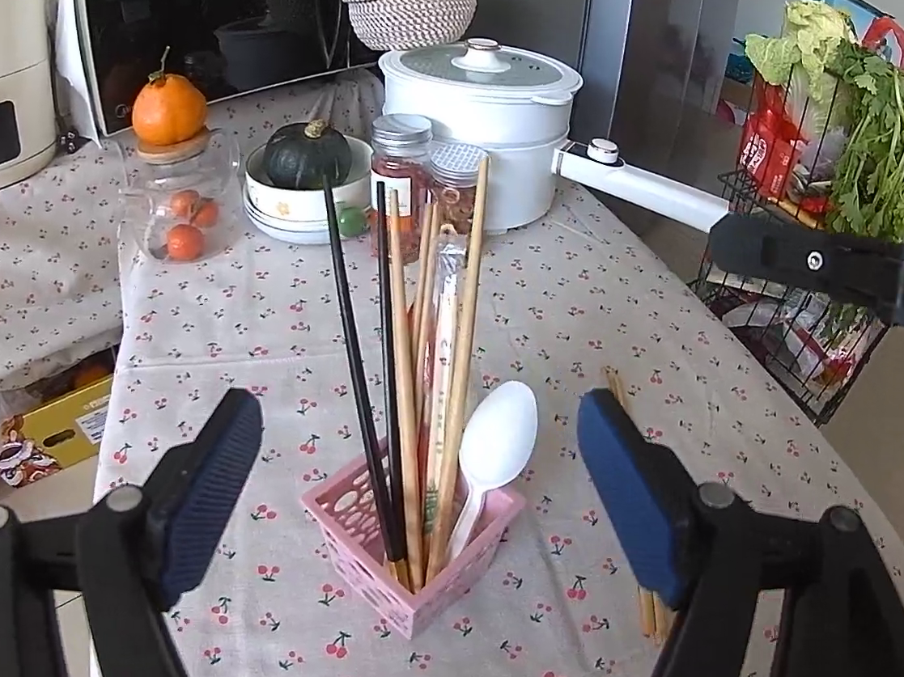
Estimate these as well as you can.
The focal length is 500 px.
### How wide is the squash at column 302, row 154, so I know how far to open the claw? Reply in plain English.
The estimated width of the squash at column 302, row 154 is 9.9 cm.

### Which one's nearer, the black chopstick at column 392, row 530 or the squash at column 302, row 154? Reply in plain English.
Comparing how far the black chopstick at column 392, row 530 and the squash at column 302, row 154 are from the camera, the nearer is the black chopstick.

